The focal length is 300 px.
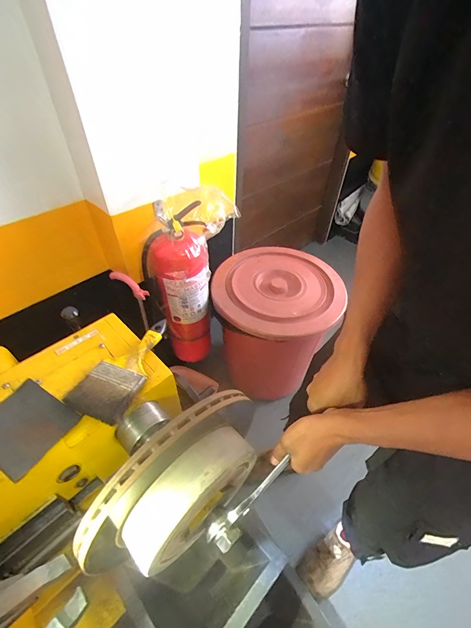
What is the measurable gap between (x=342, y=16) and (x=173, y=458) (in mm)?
1946

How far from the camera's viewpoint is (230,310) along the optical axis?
3.267 feet

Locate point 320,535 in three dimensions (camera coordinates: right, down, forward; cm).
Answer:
(28.9, 75.2, 102.0)

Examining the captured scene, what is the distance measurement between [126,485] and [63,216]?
75.2 centimetres

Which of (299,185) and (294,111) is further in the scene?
(299,185)

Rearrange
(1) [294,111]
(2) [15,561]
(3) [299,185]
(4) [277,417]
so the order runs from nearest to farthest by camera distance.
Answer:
(2) [15,561] → (4) [277,417] → (1) [294,111] → (3) [299,185]

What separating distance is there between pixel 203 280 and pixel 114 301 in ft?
1.134

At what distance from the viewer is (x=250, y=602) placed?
62.8 cm

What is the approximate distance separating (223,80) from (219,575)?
1549 millimetres

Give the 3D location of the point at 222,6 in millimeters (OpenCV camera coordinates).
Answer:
(-36, -880, 859)

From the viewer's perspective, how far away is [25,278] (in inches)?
34.96

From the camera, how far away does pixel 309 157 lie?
172.8 centimetres

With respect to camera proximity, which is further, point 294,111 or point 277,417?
point 294,111

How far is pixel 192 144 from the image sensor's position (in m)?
0.978

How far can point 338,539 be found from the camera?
0.930 m

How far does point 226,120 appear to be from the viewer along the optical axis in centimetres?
106.8

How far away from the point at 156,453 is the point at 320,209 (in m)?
2.039

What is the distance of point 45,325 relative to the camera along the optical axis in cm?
96.1

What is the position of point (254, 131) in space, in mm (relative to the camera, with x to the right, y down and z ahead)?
(82, -782, 1286)

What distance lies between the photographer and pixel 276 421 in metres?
1.264

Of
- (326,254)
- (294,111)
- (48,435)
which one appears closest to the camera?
(48,435)

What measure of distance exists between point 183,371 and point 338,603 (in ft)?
3.010

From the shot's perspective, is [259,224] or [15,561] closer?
[15,561]
